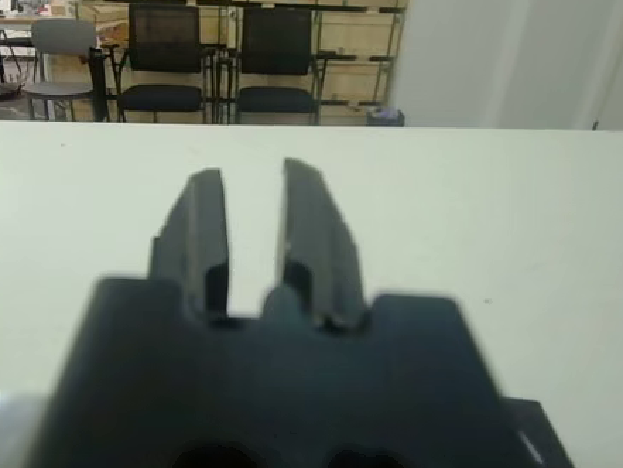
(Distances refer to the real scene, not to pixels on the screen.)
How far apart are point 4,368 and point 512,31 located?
8.323 feet

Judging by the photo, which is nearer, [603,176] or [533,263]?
[533,263]

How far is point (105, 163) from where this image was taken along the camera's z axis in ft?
1.439

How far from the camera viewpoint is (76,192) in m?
0.368

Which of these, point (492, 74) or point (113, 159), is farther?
point (492, 74)

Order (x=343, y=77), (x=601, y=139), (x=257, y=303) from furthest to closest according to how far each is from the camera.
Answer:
(x=343, y=77) → (x=601, y=139) → (x=257, y=303)

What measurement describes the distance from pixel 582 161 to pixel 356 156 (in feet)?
0.928

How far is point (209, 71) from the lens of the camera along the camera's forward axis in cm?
251.6

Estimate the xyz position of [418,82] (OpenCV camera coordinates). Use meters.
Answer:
(0.678, -0.967, 2.737)

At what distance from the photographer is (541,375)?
0.239 metres

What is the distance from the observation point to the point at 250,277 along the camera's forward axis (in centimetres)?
27.9

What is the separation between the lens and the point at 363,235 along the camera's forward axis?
1.159 ft

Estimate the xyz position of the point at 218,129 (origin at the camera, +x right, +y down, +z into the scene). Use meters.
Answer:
(-0.132, -0.150, 0.577)

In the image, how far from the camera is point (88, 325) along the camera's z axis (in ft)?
0.178

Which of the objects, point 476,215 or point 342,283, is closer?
point 342,283

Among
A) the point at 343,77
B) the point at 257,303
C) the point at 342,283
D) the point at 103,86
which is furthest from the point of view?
the point at 343,77

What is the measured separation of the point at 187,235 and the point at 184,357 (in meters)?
0.036

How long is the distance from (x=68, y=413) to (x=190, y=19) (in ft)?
8.767

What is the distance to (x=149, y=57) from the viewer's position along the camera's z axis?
90.68 inches

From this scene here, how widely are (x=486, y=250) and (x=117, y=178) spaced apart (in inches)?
13.55

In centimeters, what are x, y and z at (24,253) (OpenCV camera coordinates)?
(-20.8, 1.5, 27.9)

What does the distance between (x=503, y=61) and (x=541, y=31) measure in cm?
22.4

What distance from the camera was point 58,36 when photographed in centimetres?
184.5
